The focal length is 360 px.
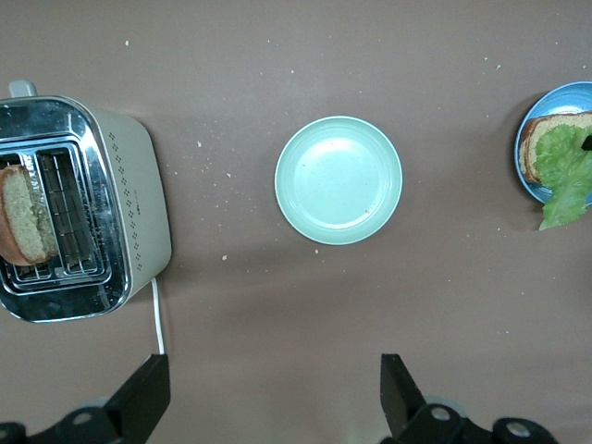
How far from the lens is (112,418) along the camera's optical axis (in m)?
0.110

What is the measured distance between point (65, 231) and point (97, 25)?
1.056 feet

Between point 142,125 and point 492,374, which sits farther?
point 492,374

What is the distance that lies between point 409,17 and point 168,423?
30.98 inches

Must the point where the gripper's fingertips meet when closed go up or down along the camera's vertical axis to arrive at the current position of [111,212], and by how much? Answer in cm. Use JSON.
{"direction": "up", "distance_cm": 7.7}

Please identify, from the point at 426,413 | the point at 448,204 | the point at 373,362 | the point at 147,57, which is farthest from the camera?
the point at 373,362

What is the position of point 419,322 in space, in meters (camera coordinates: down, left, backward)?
(0.169, -0.211, -0.626)

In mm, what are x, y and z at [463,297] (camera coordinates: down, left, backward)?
(124, -288, -623)

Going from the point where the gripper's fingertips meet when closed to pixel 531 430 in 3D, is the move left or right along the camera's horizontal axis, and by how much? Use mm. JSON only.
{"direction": "right", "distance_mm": 71}

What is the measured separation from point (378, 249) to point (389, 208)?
0.074 meters

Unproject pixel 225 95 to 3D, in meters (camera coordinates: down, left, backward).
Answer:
(-0.199, 0.113, -0.546)

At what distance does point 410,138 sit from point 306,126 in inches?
6.71

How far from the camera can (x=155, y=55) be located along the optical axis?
530mm

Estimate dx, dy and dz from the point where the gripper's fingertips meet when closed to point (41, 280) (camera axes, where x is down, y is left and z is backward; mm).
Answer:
(-1, 279, -234)

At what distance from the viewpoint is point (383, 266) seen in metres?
0.605

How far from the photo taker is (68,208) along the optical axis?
408 millimetres

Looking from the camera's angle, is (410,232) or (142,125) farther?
(410,232)

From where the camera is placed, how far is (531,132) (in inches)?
21.54

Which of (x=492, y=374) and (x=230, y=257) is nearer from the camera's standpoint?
(x=230, y=257)

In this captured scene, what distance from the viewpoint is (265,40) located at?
53.5cm

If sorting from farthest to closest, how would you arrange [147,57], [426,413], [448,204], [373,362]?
[373,362] > [448,204] > [147,57] > [426,413]

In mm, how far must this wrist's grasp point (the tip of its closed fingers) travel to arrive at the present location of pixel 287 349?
482

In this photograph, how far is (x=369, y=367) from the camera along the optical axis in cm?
63.6

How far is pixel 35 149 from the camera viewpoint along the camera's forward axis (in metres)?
0.373

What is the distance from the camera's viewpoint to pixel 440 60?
55.3 centimetres

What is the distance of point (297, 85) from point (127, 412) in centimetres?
51.7

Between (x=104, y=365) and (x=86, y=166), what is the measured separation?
1.300 feet
